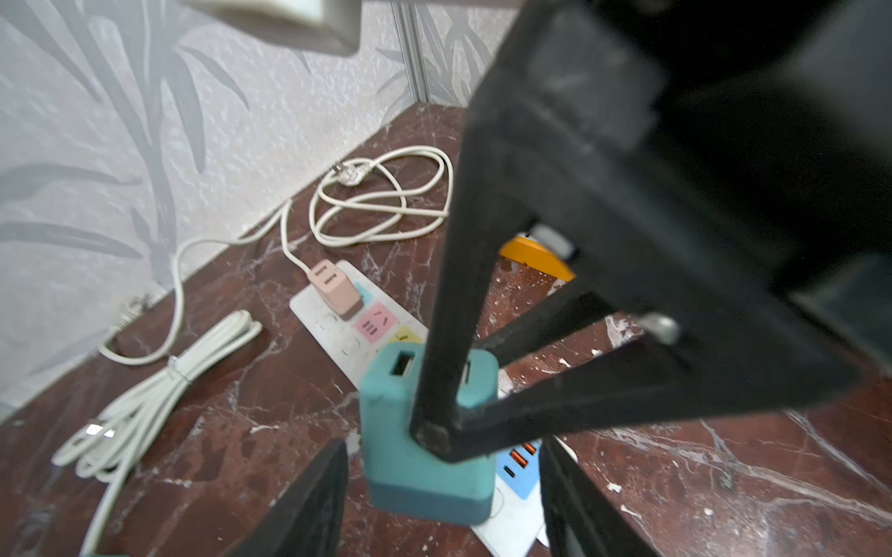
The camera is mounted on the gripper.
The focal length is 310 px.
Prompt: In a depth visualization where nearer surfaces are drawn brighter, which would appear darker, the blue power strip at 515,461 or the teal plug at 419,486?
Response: the blue power strip

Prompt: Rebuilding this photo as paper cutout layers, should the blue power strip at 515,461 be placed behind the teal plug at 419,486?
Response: yes

